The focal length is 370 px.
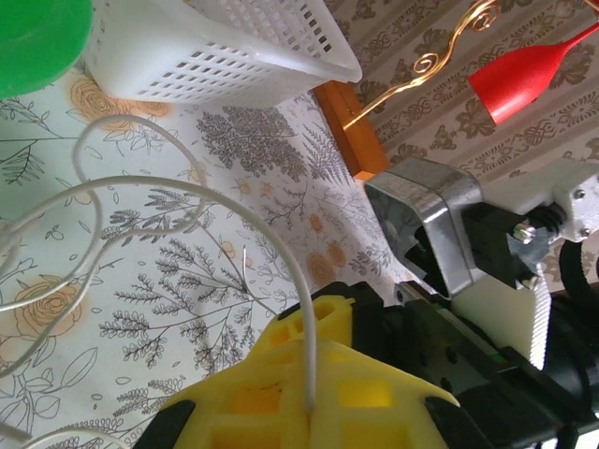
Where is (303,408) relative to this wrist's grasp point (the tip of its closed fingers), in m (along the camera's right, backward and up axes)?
(-0.002, 0.032, 0.003)

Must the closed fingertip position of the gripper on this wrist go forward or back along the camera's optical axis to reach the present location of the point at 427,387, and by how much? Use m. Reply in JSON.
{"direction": "back", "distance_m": 0.027}

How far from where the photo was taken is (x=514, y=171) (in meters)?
0.598

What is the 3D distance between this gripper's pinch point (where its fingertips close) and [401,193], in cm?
6.2

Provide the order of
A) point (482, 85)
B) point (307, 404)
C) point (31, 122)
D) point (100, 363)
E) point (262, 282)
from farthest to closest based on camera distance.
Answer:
point (482, 85) > point (262, 282) > point (31, 122) > point (100, 363) > point (307, 404)

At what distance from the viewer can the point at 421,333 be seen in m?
0.152

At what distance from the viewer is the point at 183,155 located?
0.277 metres

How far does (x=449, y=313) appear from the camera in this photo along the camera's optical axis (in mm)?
157

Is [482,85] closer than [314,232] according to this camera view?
No

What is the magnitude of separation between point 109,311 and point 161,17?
5.85 inches

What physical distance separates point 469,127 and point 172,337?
0.593 meters

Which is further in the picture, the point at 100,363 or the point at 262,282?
the point at 262,282

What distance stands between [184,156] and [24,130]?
0.102 meters

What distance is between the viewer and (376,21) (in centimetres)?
65.8

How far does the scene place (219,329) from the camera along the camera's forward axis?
0.229 m

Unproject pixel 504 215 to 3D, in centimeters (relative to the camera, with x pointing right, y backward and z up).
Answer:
(6.0, -10.7, 0.3)

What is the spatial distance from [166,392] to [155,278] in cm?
6.3

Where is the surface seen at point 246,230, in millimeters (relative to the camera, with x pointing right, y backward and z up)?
(-45, -291, -4)

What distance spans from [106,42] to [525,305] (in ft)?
0.814

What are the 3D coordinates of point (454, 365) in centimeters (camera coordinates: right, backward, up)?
(5.6, -13.3, -5.2)

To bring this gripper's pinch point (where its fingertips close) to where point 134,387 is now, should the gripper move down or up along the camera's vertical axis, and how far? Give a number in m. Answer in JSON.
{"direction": "down", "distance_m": 0.046}

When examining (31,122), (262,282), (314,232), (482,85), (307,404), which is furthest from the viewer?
(482,85)

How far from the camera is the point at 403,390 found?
0.217ft

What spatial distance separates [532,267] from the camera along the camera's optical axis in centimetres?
11.3

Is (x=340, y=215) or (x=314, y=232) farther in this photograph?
(x=340, y=215)

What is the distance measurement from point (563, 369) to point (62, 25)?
225mm

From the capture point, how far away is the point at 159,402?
18.3 cm
